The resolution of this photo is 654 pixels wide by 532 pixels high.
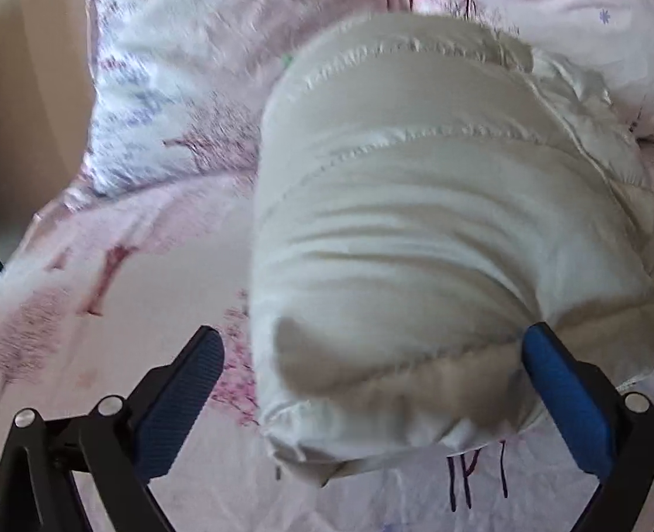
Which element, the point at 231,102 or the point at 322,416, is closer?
the point at 322,416

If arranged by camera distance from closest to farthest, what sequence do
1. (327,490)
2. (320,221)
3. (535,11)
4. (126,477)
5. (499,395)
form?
1. (126,477)
2. (499,395)
3. (320,221)
4. (327,490)
5. (535,11)

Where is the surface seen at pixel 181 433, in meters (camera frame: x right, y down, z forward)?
(-0.040, 0.045, 0.083)

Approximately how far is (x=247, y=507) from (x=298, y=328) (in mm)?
122

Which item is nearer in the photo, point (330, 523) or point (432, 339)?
point (432, 339)

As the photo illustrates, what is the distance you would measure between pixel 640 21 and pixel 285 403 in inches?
22.43

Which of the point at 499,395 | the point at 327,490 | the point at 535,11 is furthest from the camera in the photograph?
the point at 535,11

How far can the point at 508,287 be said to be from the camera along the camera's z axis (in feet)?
0.34

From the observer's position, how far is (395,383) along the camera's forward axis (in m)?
0.10

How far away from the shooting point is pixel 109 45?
359 mm

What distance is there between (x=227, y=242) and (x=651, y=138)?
628 millimetres

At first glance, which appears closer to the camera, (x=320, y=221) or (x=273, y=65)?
(x=320, y=221)

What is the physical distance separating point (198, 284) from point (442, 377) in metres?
0.23

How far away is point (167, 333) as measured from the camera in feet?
0.81

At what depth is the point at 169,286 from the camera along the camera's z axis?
0.934 ft

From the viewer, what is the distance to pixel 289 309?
117 millimetres

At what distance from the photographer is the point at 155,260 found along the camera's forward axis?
0.31 m

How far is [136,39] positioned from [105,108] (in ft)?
0.32

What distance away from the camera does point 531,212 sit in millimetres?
108

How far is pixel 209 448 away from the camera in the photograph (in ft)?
0.60

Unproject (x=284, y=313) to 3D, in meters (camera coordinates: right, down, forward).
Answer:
(-0.014, 0.016, 0.117)

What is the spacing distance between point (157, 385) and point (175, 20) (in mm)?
427

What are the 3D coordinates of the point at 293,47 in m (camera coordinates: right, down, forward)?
(-0.044, -0.244, 0.351)
